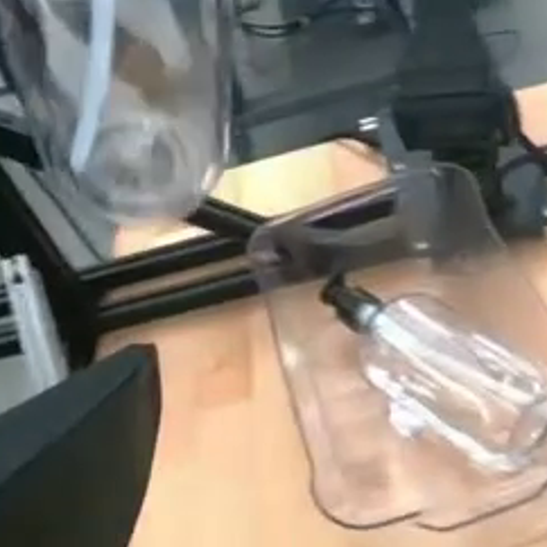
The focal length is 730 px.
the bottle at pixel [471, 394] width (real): 0.10 meters
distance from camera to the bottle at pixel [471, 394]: 0.50 meters
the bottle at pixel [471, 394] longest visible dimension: 0.19 meters
